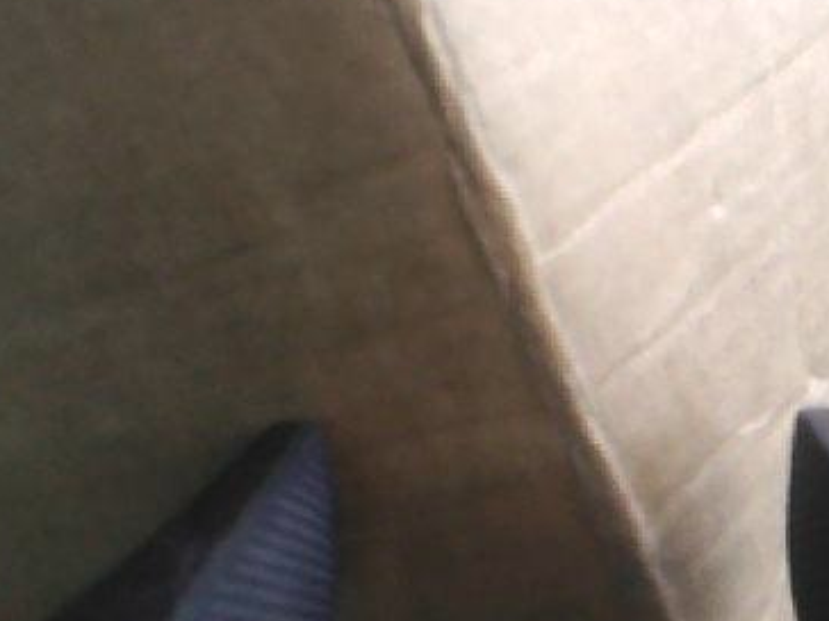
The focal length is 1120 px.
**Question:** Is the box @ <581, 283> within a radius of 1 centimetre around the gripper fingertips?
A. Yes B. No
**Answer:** B

